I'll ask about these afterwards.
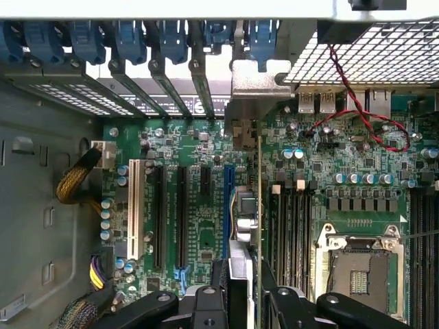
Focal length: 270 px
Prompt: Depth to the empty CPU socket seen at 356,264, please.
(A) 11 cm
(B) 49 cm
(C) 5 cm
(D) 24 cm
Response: D

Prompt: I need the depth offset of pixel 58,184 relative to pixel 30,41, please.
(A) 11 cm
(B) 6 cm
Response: B

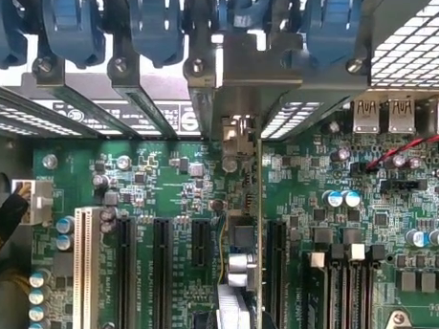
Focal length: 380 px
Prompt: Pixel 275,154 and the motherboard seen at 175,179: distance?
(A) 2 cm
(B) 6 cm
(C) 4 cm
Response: B

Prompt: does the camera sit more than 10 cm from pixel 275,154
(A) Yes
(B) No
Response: A

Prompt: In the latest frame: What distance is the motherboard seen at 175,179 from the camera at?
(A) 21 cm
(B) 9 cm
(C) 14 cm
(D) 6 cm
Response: A

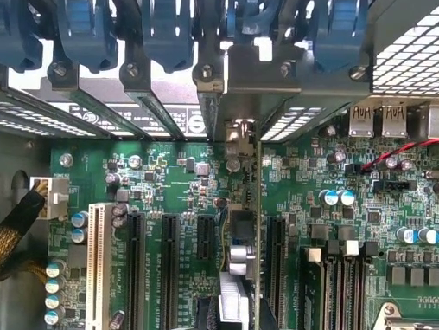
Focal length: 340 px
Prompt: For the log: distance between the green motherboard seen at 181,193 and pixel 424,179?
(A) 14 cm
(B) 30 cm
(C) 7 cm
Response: A

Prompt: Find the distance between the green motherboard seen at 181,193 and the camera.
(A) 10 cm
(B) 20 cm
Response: B

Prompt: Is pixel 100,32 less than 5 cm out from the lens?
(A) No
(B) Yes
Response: A

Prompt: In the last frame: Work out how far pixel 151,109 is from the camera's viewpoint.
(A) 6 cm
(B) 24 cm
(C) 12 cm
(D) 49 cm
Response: C

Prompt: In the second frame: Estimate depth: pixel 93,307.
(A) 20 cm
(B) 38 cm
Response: A

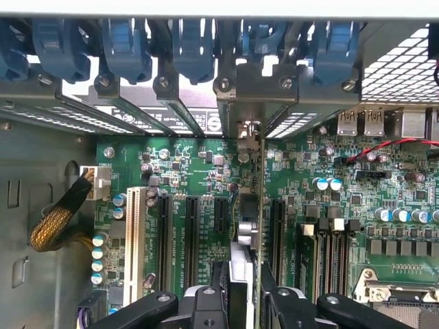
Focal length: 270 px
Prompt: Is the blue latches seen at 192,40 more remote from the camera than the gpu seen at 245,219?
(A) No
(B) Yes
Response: A

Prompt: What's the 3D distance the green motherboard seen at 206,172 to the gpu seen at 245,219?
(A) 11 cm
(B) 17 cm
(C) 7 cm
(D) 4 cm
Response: C

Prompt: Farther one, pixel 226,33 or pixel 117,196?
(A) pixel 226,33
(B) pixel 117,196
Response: B

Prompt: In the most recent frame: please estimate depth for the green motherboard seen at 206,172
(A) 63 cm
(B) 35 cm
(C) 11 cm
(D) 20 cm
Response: D

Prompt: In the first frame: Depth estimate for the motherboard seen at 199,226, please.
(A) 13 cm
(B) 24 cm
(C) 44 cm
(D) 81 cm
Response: B

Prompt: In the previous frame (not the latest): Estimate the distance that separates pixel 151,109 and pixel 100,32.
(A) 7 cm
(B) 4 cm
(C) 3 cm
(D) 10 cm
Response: B

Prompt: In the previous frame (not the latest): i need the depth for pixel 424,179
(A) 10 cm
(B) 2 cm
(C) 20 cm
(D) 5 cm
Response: C

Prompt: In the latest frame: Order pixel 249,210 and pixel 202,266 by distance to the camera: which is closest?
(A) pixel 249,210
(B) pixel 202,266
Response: A

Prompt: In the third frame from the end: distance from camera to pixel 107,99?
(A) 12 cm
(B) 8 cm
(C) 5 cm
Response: A

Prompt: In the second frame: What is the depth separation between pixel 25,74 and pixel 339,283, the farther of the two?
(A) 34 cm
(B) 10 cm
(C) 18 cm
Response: B

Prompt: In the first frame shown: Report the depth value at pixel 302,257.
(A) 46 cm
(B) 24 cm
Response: B

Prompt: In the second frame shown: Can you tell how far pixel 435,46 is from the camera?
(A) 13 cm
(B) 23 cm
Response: A

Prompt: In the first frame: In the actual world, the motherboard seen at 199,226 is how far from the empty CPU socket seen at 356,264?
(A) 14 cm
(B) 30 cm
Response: A

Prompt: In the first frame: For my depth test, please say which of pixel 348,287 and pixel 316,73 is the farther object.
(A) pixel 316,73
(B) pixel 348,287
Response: B

